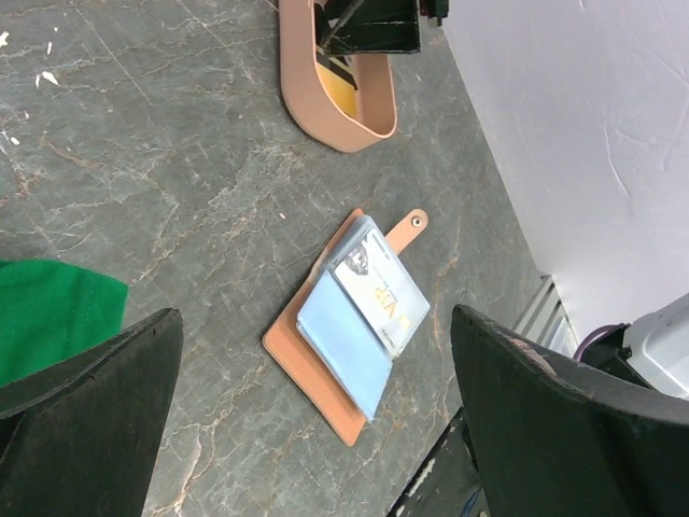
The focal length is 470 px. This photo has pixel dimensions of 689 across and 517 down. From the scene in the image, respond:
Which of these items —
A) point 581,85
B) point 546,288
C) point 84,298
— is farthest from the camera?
point 546,288

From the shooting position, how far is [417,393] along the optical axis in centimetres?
39.5

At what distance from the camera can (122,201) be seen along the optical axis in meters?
0.240

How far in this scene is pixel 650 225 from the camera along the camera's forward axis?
0.653 m

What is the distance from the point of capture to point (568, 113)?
0.660 m

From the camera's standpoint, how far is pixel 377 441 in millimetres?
342

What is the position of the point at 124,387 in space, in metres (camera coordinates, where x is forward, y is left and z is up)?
(0.101, 0.049, -0.029)

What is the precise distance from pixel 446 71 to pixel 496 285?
300mm

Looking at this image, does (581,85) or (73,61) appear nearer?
(73,61)

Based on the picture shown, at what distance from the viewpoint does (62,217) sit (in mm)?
215

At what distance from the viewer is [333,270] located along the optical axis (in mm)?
331

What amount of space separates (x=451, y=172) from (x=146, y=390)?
0.506 meters

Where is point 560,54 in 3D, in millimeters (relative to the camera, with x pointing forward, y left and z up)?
(643, -292, 277)

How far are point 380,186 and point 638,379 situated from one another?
0.285 meters

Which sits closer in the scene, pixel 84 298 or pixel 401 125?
pixel 84 298

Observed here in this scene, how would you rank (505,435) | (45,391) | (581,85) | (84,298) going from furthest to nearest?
(581,85)
(84,298)
(505,435)
(45,391)

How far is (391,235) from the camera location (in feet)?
1.375

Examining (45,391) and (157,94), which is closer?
(45,391)

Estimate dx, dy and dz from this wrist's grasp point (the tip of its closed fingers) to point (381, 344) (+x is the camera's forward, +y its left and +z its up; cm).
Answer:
(20.6, -3.7, -4.6)

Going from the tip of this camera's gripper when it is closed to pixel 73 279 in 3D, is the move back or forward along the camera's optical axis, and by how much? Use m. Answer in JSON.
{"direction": "forward", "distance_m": 0.052}

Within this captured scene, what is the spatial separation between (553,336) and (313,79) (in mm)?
534

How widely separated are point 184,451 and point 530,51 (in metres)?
0.671

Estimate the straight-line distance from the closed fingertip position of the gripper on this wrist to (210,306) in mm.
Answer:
135

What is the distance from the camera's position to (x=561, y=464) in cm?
8.3

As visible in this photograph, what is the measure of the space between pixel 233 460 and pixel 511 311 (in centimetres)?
43.9

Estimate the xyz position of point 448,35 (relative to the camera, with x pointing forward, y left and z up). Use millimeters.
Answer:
(709, -156, 337)

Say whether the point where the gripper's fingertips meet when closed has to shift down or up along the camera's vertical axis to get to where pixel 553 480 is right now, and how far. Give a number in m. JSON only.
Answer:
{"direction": "down", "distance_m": 0.021}
